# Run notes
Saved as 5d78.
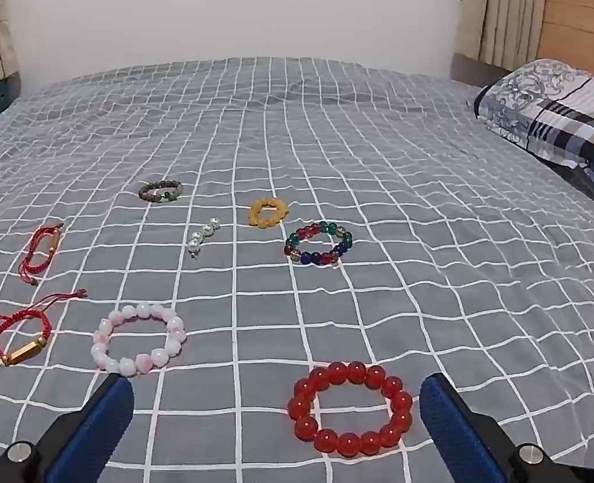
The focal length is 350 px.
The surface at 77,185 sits 443 mm from the camera.
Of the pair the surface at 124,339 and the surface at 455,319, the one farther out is the surface at 455,319.
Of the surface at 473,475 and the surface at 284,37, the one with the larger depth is the surface at 284,37.
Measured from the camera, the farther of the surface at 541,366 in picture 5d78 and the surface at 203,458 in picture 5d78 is the surface at 541,366 in picture 5d78.
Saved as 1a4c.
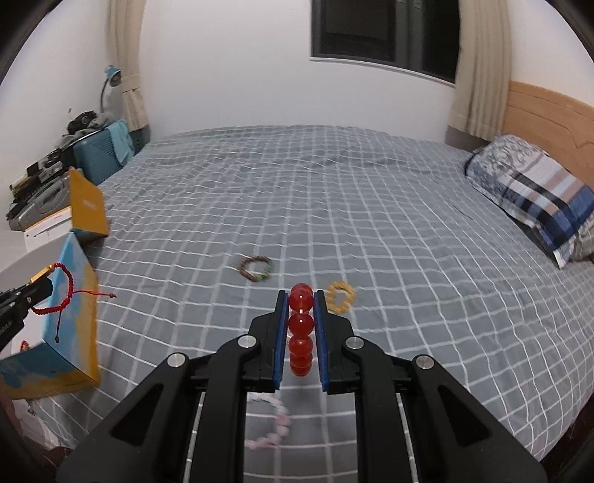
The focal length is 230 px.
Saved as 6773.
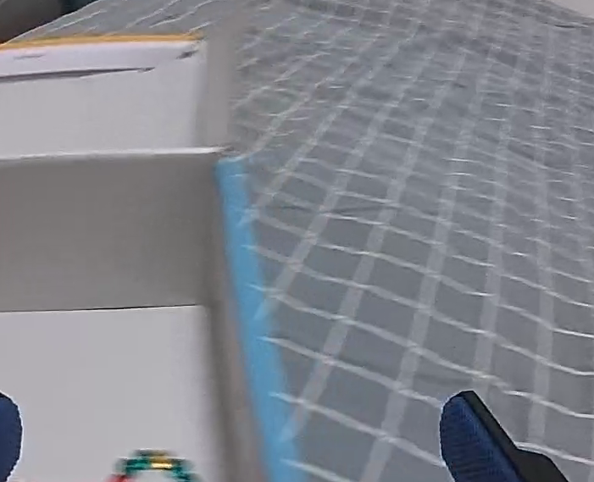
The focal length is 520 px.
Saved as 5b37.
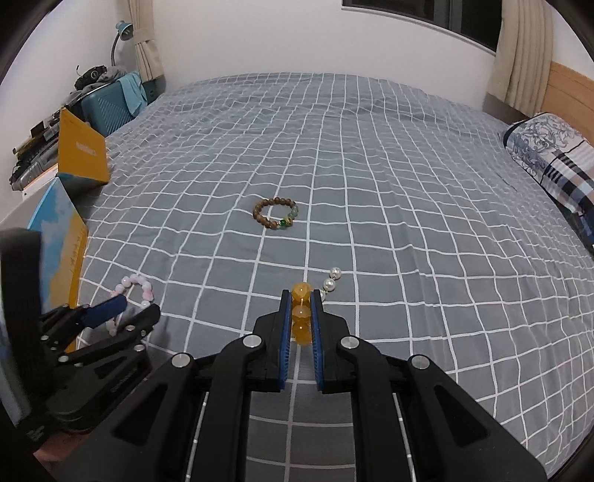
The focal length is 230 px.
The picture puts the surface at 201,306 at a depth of 196 mm.
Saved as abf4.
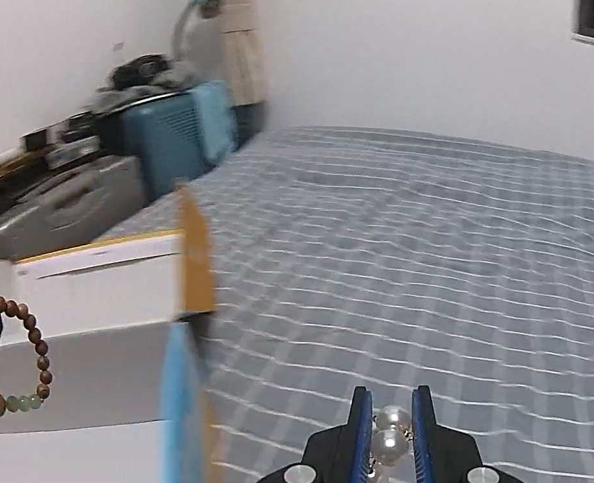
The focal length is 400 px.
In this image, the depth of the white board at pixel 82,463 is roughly 318 mm.
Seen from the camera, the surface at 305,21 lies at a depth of 1149 mm.
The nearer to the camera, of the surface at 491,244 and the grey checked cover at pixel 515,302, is the grey checked cover at pixel 515,302.
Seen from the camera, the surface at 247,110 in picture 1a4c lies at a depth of 1005 mm.
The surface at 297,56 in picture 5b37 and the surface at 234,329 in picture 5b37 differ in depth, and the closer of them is the surface at 234,329 in picture 5b37.
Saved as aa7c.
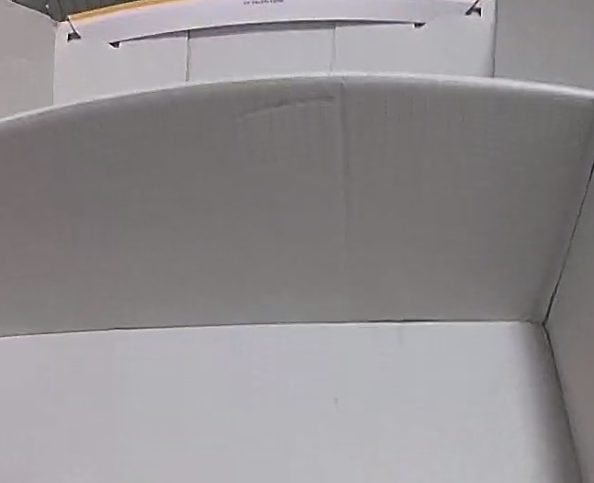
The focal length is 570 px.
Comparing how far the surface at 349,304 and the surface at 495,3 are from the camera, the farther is the surface at 495,3.
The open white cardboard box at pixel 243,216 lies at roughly 225 mm from the camera.
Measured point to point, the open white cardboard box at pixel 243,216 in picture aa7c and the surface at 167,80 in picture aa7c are 242 mm apart.
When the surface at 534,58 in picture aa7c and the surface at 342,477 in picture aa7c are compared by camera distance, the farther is the surface at 534,58 in picture aa7c.
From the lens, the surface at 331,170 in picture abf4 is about 1002 mm away.
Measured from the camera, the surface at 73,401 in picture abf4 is 342 mm away.
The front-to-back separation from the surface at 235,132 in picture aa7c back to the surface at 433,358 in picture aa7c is 37 mm.
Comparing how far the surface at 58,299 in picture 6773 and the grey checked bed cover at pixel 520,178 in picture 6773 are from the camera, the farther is the grey checked bed cover at pixel 520,178 in picture 6773.
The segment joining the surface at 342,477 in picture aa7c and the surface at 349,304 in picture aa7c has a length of 79 mm.
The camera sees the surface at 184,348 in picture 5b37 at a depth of 168 mm.
